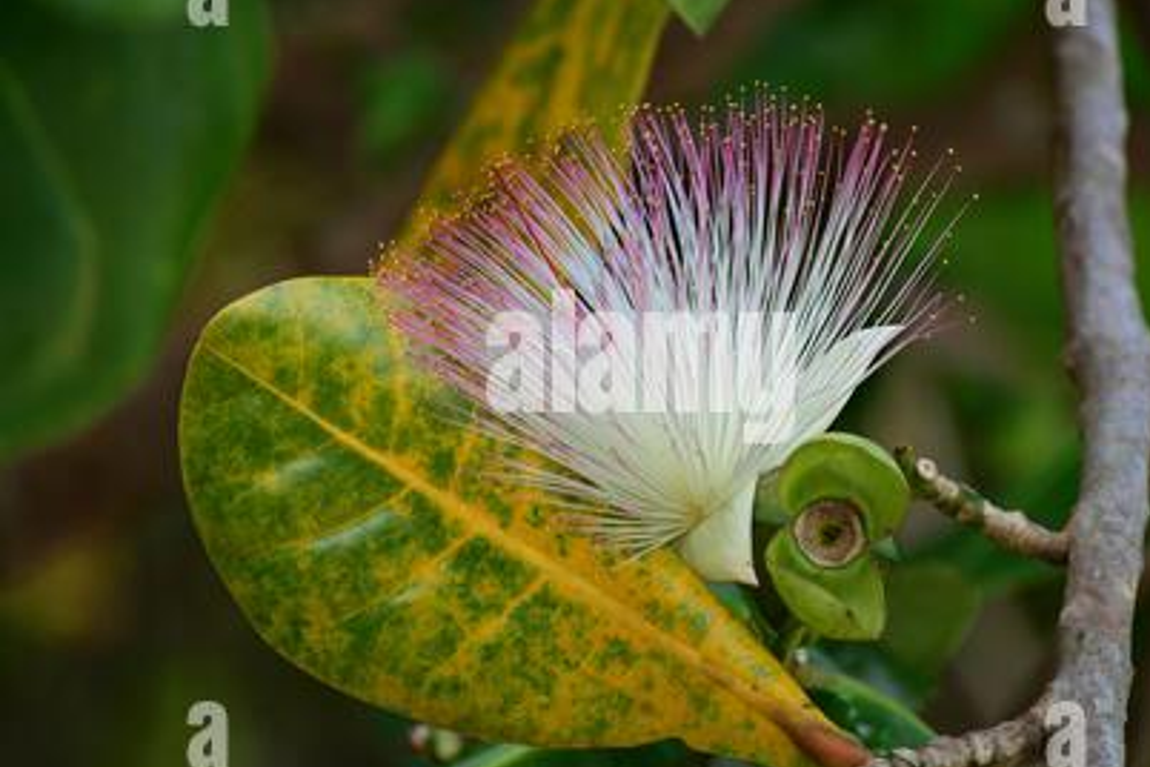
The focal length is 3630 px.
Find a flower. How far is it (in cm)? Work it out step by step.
Pixel: (682, 267)
Edge pixels: (459, 387), (951, 221)
Span in the image = √((951 − 459)² + (387 − 221)²) = 519 px
Real span ≈ 10.8 cm
Depth = focal length × real span ÷ span in the image = 3630 × 10.8 ÷ 519 = 75.5 cm
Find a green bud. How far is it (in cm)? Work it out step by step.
Pixel: (833, 533)
Edge pixels: (833, 433), (833, 636)
Span in the image = 636 − 433 = 203 px
Real span ≈ 4.2 cm
Depth = focal length × real span ÷ span in the image = 3630 × 4.2 ÷ 203 = 75.1 cm
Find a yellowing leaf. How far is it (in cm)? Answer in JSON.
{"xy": [450, 559], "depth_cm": 76.0}
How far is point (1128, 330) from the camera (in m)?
0.840
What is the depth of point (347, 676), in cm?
76.2
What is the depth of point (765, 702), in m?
0.764
